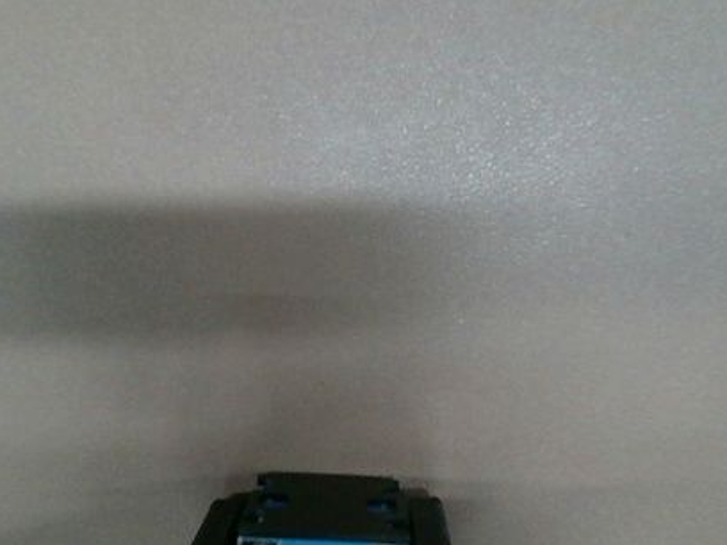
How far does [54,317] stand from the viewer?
148mm

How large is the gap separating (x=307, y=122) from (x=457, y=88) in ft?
0.106

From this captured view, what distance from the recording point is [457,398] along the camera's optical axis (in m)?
0.153

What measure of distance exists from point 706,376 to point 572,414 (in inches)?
1.25

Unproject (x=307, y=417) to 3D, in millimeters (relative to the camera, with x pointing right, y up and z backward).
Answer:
(-12, -32, -152)

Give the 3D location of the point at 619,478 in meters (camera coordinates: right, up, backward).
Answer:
(0.059, -0.047, -0.156)

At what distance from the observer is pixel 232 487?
153mm

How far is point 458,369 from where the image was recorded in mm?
152

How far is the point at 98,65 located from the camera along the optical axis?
0.143m

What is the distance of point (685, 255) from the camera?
152 mm

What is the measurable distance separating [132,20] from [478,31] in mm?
72

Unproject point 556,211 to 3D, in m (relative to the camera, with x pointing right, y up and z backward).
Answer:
(0.042, 0.013, -0.150)

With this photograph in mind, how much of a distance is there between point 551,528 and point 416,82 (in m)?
0.105

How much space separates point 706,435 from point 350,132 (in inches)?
4.18

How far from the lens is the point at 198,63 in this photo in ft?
0.471

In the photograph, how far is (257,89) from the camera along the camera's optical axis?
145 mm

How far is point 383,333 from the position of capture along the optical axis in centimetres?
15.1
